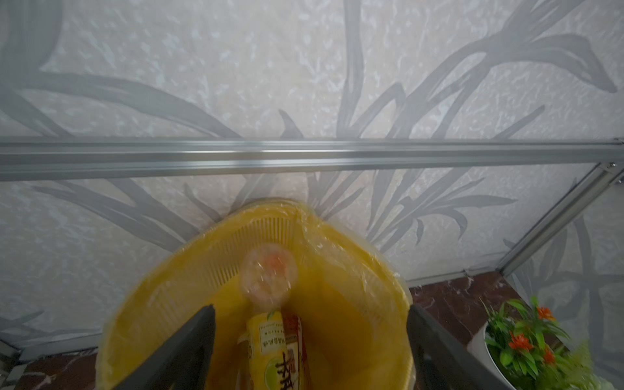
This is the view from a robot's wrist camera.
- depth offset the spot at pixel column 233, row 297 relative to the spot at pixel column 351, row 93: 7.9 cm.
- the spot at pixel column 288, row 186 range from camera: 33.7 cm.
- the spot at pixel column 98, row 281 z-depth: 36.5 cm.
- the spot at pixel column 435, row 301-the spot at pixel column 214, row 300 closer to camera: The spot at pixel column 214, row 300.
